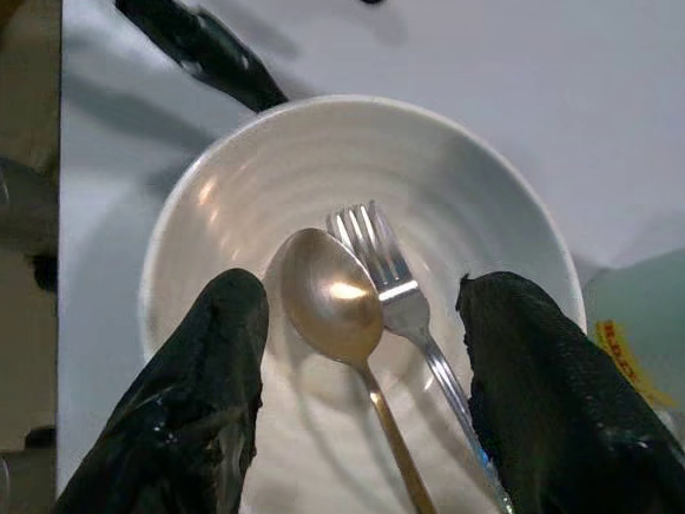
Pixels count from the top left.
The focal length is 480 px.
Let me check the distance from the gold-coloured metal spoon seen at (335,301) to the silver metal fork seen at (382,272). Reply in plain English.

Straight-line distance, the gold-coloured metal spoon seen at (335,301) to the silver metal fork seen at (382,272): 2.7 centimetres.

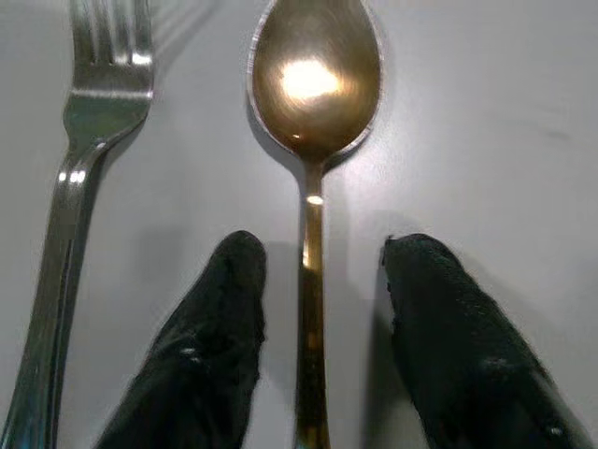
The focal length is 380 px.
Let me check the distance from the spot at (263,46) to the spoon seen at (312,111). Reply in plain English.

Straight-line distance, the spot at (263,46) to the spoon seen at (312,111): 2.3 centimetres.

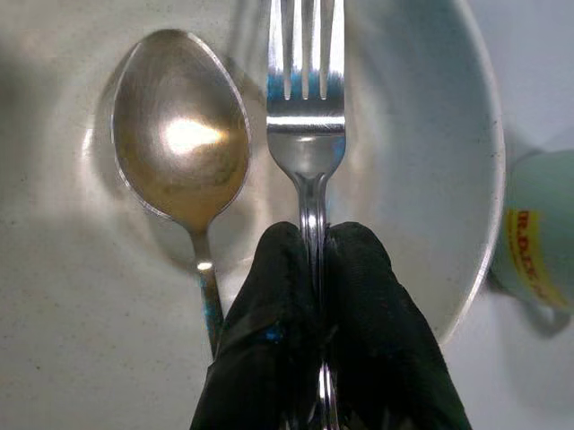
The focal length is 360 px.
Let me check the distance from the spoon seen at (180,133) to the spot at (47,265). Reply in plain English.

Straight-line distance, the spoon seen at (180,133) to the spot at (47,265): 6.0 centimetres.

